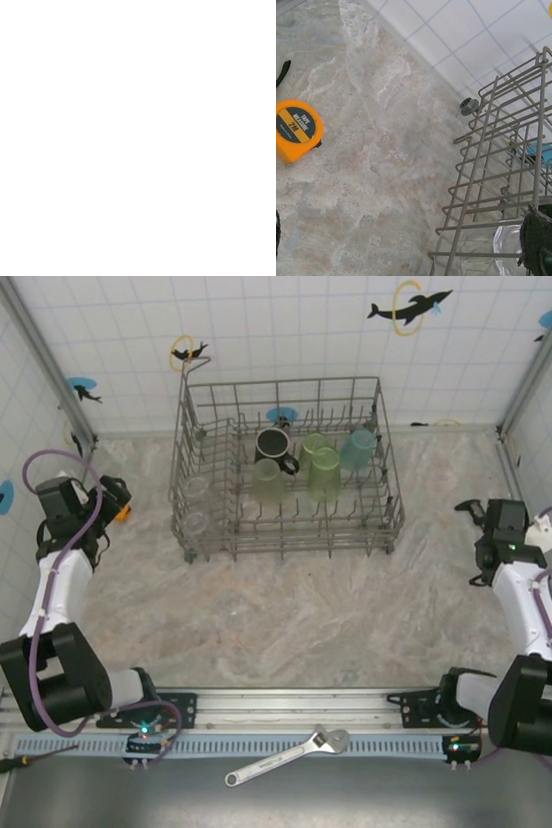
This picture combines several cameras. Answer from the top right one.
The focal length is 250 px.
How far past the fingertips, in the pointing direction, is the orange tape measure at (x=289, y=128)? 164 millimeters
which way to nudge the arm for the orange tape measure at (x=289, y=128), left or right left
